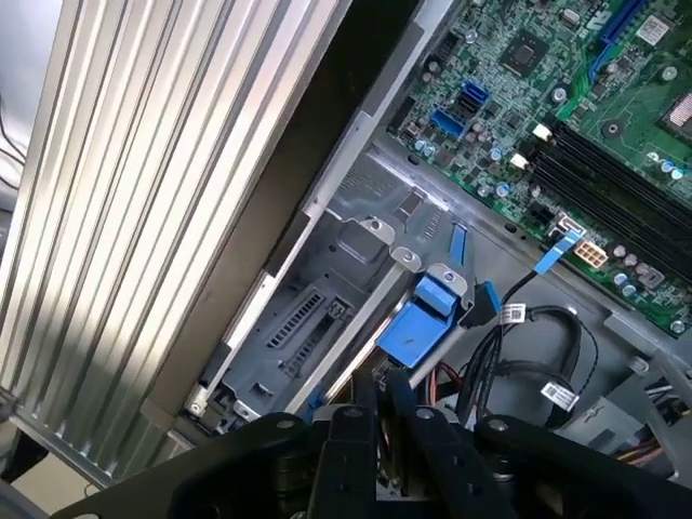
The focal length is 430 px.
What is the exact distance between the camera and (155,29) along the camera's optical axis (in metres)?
0.34

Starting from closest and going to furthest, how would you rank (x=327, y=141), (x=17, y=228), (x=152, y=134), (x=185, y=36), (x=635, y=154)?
(x=327, y=141) → (x=635, y=154) → (x=185, y=36) → (x=152, y=134) → (x=17, y=228)

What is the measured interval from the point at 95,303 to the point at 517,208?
425 mm

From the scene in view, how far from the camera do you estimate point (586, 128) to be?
0.874ft

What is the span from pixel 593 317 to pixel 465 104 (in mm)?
181

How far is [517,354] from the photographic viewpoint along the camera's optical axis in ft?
1.10

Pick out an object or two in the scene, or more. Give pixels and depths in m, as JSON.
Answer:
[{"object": "blue bracket", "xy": [416, 325], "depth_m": 0.184}]

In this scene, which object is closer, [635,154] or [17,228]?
[635,154]

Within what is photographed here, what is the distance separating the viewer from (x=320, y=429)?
0.374 feet

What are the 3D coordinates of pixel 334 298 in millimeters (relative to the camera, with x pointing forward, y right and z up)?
(361, -10, -29)

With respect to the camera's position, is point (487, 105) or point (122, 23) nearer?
point (487, 105)

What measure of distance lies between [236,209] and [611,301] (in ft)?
0.99

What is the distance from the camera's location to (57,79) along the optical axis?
387 mm

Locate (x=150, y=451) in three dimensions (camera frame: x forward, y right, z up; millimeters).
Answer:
(503, -233, -222)

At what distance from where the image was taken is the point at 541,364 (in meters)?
0.31

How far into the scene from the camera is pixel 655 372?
290mm

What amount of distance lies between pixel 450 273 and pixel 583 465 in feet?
0.30

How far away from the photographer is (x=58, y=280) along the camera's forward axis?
460 millimetres
